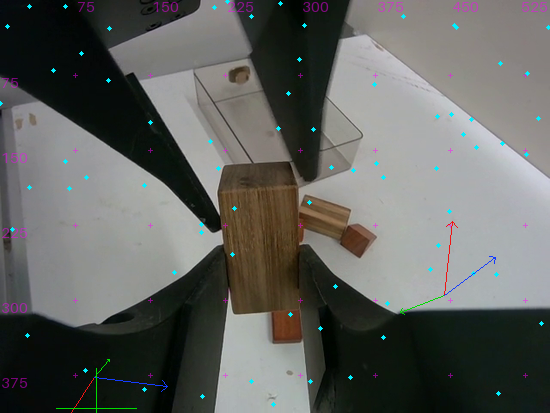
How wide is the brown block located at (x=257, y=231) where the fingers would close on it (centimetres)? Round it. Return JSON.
{"value_cm": 3}
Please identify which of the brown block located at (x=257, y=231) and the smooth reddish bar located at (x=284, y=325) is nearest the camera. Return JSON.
{"value": "brown block"}
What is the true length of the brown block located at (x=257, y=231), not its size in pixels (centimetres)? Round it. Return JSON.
{"value_cm": 6}
